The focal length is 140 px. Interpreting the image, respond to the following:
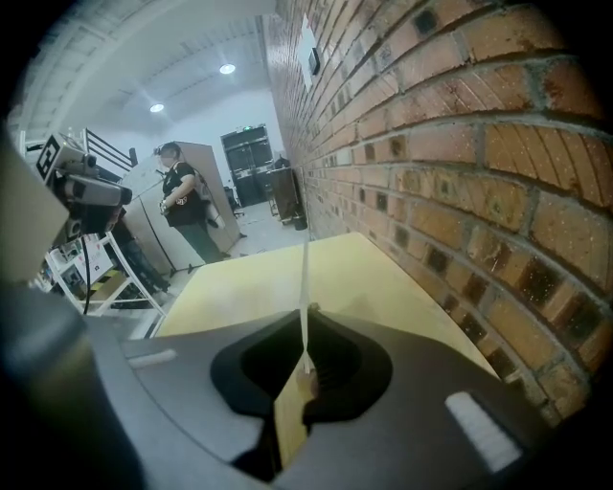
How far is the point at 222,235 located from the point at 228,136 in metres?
4.28

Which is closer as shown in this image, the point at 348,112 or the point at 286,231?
the point at 348,112

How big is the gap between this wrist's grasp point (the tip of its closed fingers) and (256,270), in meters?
0.33

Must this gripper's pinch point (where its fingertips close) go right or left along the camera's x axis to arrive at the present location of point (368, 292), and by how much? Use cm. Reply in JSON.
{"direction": "right", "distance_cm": 12.9}

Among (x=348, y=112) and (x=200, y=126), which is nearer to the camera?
(x=348, y=112)

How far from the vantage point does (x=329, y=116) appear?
0.45 meters

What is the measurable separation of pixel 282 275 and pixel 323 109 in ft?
2.12

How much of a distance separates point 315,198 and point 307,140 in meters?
0.46

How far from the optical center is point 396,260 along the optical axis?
1.045 ft

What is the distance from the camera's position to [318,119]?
0.56m

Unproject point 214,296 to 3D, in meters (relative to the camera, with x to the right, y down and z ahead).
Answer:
(-0.240, 0.143, 0.322)

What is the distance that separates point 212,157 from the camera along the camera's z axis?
2022 millimetres

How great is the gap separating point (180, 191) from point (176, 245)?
1.18 meters

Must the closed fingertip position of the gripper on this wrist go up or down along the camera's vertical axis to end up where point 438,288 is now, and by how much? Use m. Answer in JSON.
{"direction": "down", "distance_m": 0.031}

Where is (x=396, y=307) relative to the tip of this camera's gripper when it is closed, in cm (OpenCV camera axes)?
(16.5, 6.7, 11.6)

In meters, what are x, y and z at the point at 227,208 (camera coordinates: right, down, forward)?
(-1.470, -0.603, 2.436)

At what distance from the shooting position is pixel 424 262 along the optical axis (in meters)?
0.23

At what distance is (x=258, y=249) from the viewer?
2.23 meters

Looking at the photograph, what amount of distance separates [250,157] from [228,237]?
12.389 ft

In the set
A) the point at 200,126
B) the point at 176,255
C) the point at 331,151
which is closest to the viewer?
the point at 331,151

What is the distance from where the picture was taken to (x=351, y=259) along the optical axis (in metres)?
0.37

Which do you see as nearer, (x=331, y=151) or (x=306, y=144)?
(x=331, y=151)

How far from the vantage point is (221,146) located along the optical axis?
4.08 metres

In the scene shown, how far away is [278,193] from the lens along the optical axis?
2484 mm

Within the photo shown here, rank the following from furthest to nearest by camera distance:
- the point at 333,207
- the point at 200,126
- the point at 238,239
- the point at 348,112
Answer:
the point at 200,126 > the point at 238,239 > the point at 333,207 > the point at 348,112

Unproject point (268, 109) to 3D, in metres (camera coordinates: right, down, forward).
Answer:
(-1.317, -4.469, 3.834)

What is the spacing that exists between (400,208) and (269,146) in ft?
18.32
